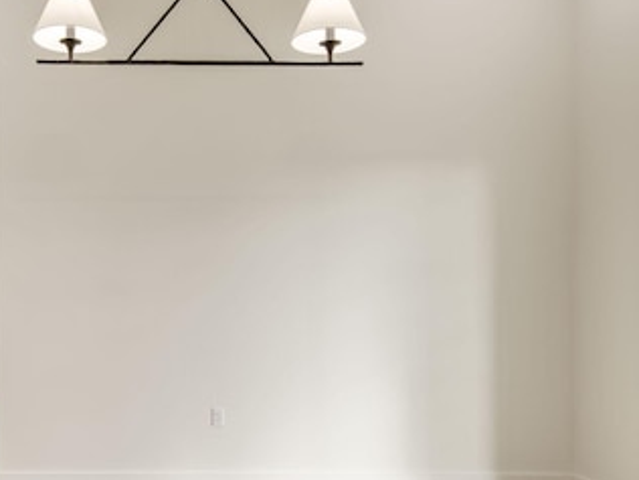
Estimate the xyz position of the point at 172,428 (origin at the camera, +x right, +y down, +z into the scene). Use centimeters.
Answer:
(-88, 113, 383)

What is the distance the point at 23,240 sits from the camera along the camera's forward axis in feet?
12.5

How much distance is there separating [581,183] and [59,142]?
3096 mm

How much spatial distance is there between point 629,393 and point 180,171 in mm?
2768

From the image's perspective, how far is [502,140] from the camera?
13.9 ft

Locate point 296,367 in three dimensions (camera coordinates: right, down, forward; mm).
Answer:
(-148, 771, 3968)

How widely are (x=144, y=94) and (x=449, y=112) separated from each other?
183cm

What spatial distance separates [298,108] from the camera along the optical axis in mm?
4113

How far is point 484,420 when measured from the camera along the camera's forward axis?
13.4 ft

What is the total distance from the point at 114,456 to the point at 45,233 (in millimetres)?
1396

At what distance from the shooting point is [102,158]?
3.93 m

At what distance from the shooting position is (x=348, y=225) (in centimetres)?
409

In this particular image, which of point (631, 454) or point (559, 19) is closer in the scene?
point (631, 454)

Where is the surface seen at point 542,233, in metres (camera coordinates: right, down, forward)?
(1.31, -0.02, 4.22)

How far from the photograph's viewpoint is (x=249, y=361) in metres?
3.94

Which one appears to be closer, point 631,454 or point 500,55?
point 631,454

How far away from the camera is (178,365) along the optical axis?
3.89 meters

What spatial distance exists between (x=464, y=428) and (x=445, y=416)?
5.2 inches

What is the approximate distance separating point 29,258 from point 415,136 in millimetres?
2428

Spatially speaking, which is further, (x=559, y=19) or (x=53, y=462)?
(x=559, y=19)

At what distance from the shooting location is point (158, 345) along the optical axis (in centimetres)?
388
